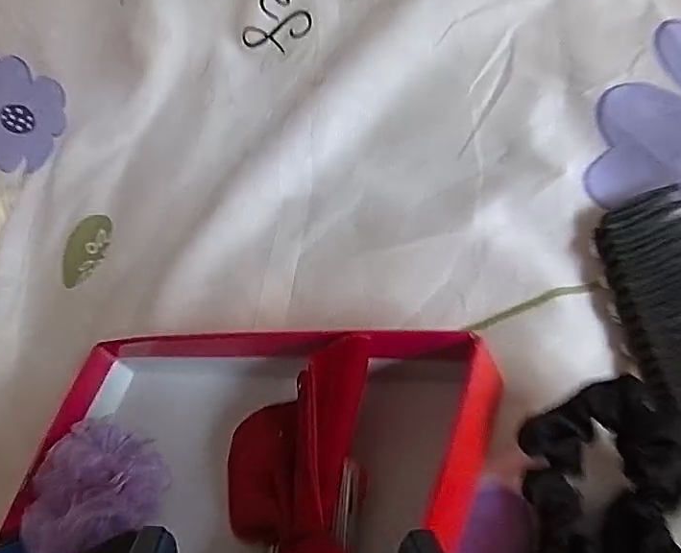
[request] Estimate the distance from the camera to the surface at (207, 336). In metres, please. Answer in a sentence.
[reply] The surface at (207, 336) lies at roughly 0.242 meters from the camera.
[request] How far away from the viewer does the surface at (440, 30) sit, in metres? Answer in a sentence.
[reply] Relative to the camera, the surface at (440, 30) sits at a depth of 0.270 meters.
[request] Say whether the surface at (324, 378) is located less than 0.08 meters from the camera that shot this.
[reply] no
